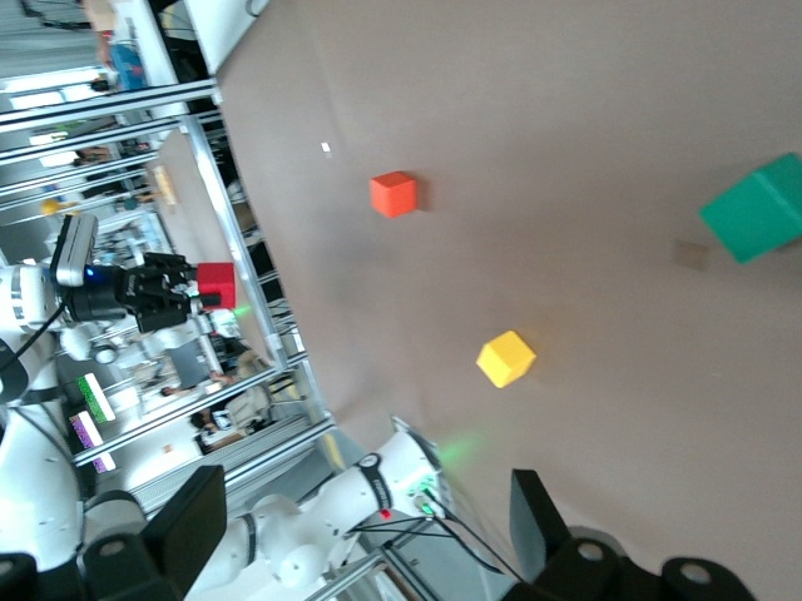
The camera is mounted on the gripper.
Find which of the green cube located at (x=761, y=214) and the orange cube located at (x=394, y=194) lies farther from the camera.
orange cube
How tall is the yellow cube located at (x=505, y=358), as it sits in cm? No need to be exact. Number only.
5
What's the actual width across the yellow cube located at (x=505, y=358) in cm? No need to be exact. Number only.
7
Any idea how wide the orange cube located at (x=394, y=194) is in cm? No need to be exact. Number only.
7
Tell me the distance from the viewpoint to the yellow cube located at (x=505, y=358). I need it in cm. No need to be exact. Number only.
64
